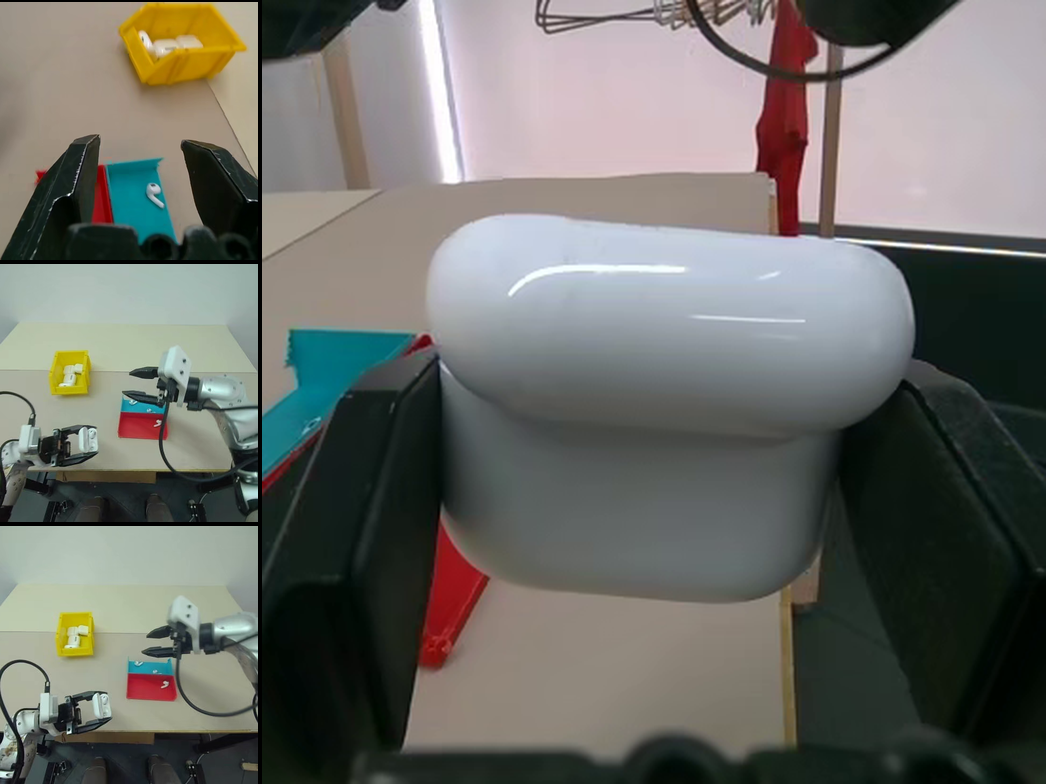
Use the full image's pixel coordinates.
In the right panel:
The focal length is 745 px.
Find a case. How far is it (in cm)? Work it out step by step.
Pixel: (670, 406)
Opposite edges: (443, 392), (844, 428)
Apparent size = sqrt((844 - 443)^2 + (428 - 392)^2) = 403 px
Actual size ≈ 4.5 cm
Distance = focal length * actual size / apparent size = 745 * 4.5 / 403 = 8.3 cm
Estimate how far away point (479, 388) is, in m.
0.078
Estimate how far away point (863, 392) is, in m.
0.074
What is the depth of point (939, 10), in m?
0.284
